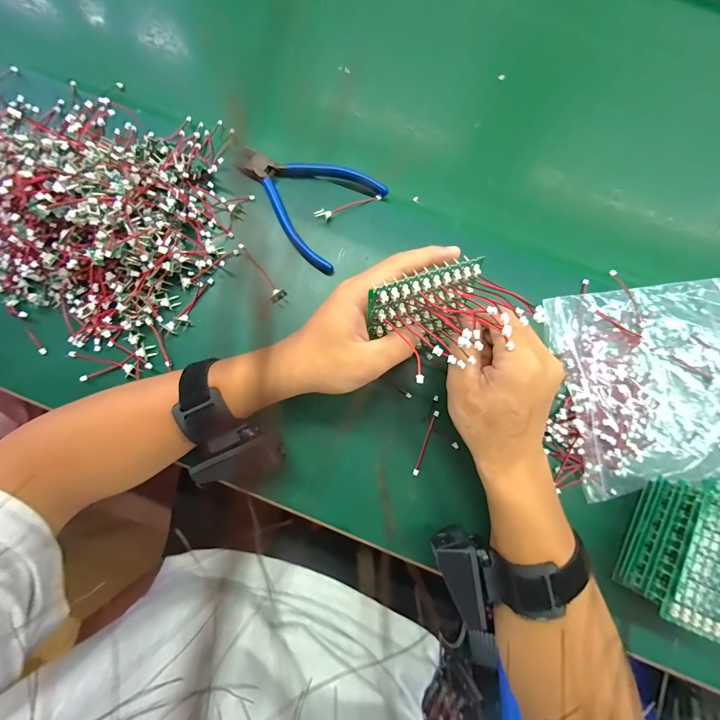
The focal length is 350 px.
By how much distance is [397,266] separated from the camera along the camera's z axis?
22.9cm

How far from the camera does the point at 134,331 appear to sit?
1.031 feet

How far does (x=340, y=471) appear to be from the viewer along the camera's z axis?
0.305m

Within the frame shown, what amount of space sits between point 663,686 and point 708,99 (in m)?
0.893

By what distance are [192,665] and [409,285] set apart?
0.346m

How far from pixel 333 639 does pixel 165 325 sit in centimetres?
38.8

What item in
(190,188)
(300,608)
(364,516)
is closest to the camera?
(364,516)

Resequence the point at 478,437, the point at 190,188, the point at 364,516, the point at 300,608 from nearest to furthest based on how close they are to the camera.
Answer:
the point at 478,437 < the point at 364,516 < the point at 190,188 < the point at 300,608

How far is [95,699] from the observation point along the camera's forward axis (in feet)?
0.738

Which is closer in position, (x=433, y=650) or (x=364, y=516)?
(x=364, y=516)

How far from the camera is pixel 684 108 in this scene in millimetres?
504

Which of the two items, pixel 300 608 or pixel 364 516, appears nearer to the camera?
pixel 364 516

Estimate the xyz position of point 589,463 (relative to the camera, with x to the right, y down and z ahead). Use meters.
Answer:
(0.190, 0.086, 0.291)

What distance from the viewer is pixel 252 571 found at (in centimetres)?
43.4

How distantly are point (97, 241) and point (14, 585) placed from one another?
0.246 m

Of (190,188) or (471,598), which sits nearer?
(471,598)

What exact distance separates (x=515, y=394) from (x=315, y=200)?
26.1 cm

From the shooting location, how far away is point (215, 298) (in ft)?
1.080

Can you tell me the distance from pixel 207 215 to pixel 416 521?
1.100 feet

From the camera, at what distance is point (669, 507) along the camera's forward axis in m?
0.269

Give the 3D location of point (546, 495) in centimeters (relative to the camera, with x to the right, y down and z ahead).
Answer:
(13.2, 9.6, 24.8)

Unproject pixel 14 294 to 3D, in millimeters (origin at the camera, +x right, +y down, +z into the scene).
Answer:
(-314, -59, 319)

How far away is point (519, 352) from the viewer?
0.217 meters
